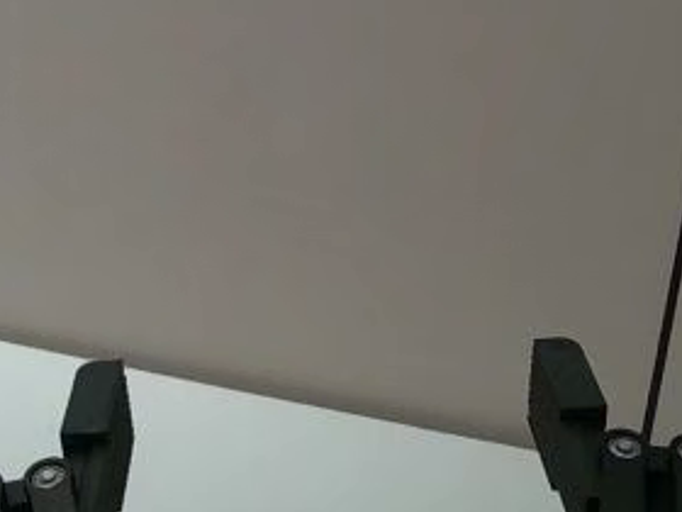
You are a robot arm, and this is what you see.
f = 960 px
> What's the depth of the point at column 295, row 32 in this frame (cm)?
45.1 cm
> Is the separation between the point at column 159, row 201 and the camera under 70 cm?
Yes
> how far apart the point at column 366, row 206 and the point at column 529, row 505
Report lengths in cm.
15.6 cm
